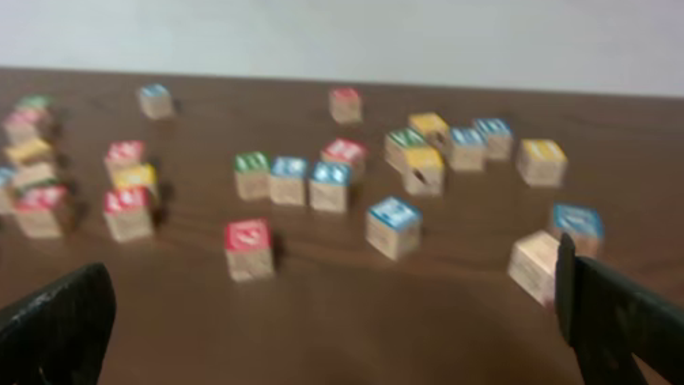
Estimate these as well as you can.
Operator: If the arm on the image's left takes whichever of the two is further left, which does it take, the red-lettered cube near column 128, row 202 or the pale yellow-faced cube near column 543, row 161?
[a] the red-lettered cube
[b] the pale yellow-faced cube
Robot: a
Operator: To touch the red-lettered cube near column 128, row 202 and then the pale yellow-faced cube near column 543, row 161, should the gripper travel to the right or left?
[a] right
[b] left
Robot: a
